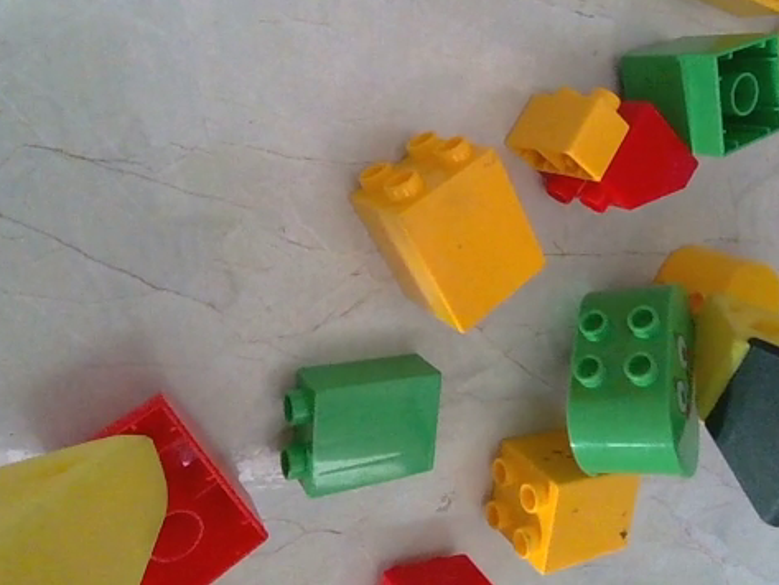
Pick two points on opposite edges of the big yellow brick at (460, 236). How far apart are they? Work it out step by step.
Real size ≈ 5.0 cm
Edge pixels: (405, 150), (502, 302)
Size in pixels = sqrt((502 - 405)^2 + (302 - 150)^2) = 180 px
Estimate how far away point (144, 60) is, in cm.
14.6
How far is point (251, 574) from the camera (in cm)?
18.4
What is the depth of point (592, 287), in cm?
23.6
